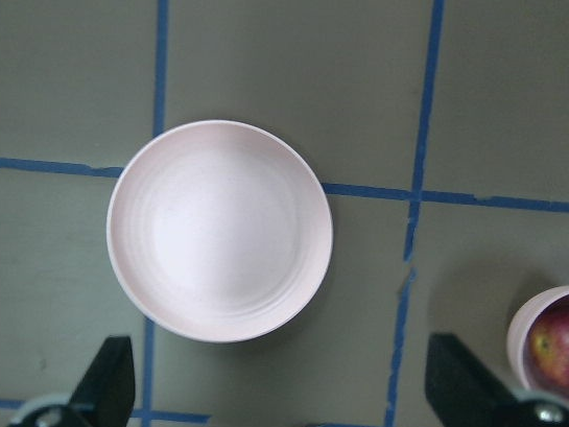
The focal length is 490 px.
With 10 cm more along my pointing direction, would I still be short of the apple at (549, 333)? yes
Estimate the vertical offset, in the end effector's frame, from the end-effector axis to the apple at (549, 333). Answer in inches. 4.1 down
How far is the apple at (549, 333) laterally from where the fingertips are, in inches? 9.9 right
